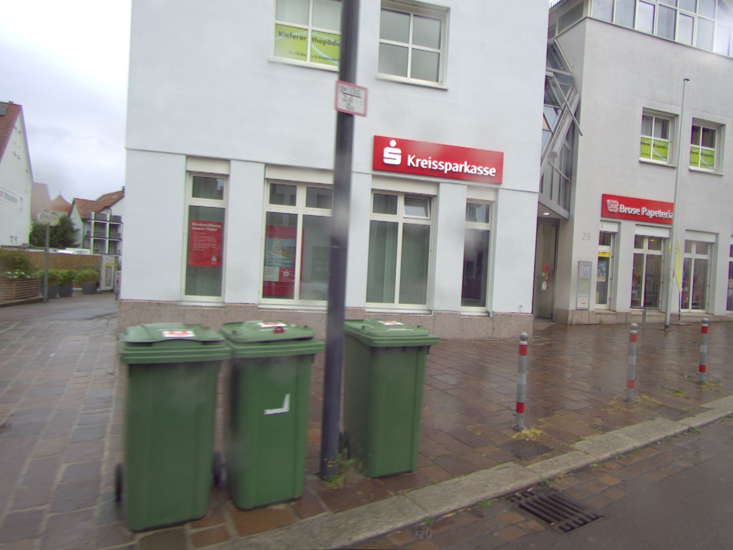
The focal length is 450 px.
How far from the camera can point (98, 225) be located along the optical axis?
258ft

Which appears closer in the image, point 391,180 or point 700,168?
point 391,180

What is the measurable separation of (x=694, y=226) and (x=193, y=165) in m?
15.6

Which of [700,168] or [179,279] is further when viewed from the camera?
[700,168]

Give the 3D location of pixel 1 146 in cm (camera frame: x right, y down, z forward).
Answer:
(-2838, -959, 3442)

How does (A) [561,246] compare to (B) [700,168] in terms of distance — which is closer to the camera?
(A) [561,246]

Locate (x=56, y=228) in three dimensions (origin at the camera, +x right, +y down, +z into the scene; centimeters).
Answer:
(-4666, -664, 6676)

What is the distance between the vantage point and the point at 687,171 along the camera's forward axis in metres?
15.0

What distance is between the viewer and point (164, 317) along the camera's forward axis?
8142 mm

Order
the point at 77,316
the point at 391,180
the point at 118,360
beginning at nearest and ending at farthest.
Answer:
the point at 118,360 < the point at 391,180 < the point at 77,316

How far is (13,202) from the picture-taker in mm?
38726

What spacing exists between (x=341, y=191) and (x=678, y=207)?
15.7 metres

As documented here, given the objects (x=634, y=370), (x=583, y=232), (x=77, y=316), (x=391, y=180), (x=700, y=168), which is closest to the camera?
(x=634, y=370)

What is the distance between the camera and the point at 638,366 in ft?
17.7

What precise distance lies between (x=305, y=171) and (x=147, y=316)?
3.91 m

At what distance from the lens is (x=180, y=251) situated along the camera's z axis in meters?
8.38

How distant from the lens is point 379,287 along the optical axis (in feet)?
31.9

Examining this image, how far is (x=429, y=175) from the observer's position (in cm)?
943

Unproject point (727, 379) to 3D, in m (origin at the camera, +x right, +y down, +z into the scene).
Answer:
(6.07, 1.68, 7.72)

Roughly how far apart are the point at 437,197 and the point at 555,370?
736cm

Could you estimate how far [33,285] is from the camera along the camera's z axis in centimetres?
1562

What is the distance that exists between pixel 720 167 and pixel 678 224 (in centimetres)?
273

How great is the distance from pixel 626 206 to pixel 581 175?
189 centimetres
